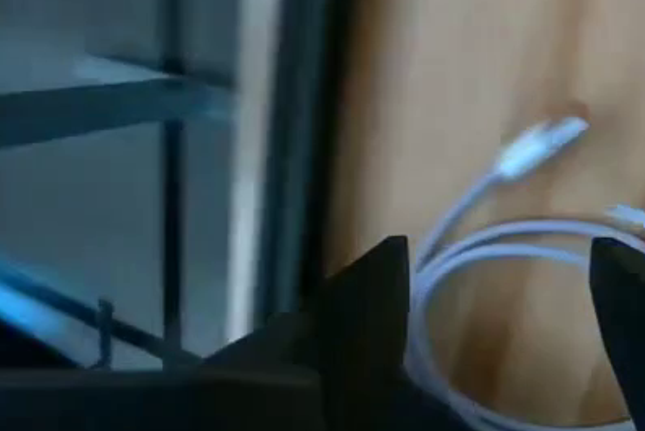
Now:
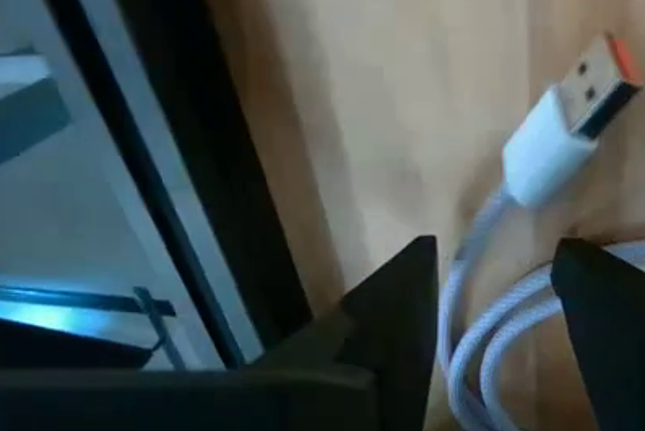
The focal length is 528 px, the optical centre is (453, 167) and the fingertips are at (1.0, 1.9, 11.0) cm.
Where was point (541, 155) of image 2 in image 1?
[527, 151]
